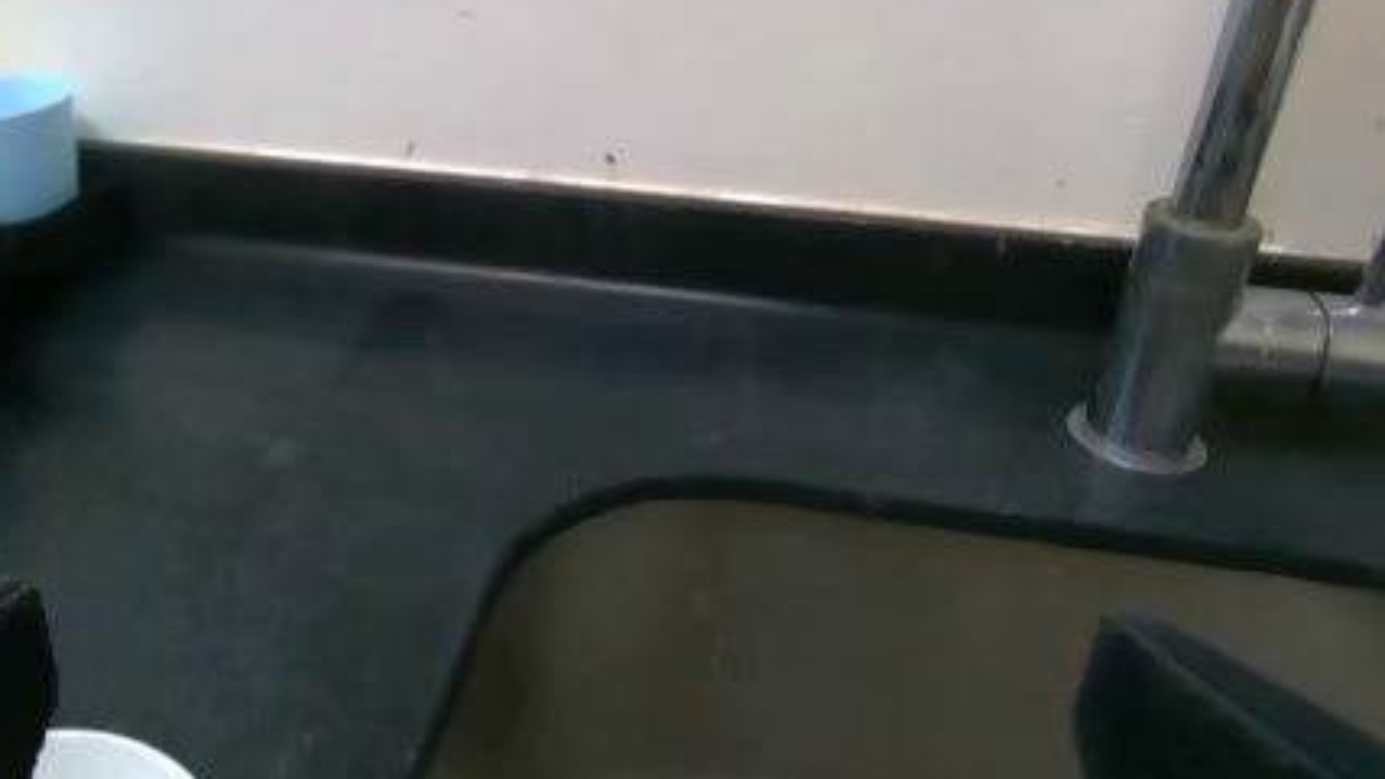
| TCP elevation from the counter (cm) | 16.6 |
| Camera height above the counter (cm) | 24.0 |
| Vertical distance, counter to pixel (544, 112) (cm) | 7.6 |
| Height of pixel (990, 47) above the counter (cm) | 11.8 |
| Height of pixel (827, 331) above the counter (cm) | 0.0 |
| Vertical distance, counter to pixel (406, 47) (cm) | 10.2 |
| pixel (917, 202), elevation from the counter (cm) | 4.9 |
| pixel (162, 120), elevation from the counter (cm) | 5.7 |
